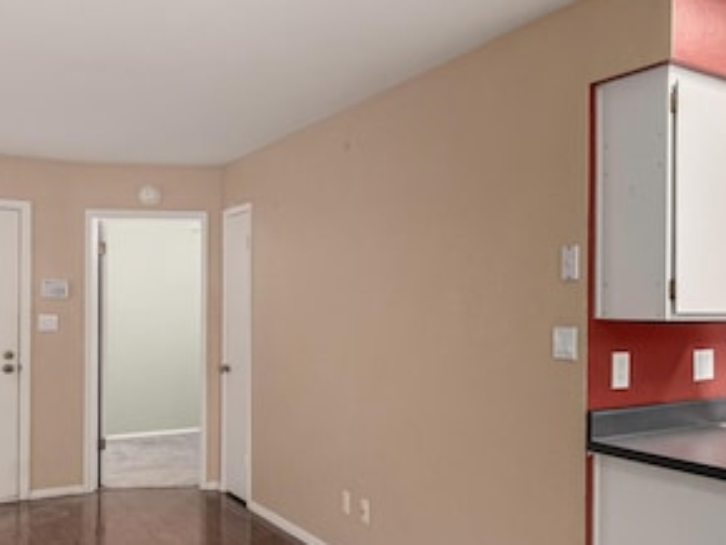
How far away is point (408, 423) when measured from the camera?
11.6ft

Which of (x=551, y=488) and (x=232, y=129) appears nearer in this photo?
(x=551, y=488)

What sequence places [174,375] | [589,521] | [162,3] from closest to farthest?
[589,521] < [162,3] < [174,375]

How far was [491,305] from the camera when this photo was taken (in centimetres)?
298

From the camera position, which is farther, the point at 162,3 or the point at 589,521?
the point at 162,3

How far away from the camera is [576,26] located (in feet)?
8.61

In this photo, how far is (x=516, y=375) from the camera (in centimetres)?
281

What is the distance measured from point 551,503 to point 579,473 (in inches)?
7.6

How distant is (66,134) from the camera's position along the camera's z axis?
5.16 m

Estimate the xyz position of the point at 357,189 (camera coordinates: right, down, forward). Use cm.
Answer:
(0, -43, 409)

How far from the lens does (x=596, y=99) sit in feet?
8.38

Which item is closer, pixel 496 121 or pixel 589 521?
pixel 589 521

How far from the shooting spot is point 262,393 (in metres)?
5.26

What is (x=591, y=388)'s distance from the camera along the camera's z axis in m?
2.47

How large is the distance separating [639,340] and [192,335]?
22.0 feet

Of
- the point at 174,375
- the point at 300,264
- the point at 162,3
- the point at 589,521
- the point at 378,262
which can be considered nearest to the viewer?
the point at 589,521

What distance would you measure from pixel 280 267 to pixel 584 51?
288 centimetres

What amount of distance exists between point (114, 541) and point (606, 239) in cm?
362

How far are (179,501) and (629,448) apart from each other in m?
4.14

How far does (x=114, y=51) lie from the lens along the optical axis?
11.4 ft

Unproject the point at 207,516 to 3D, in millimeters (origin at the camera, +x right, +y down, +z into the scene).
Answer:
(-988, 1617, 5275)

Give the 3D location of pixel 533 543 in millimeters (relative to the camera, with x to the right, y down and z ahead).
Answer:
(624, 990, 2684)

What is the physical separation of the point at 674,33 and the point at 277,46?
1655 mm
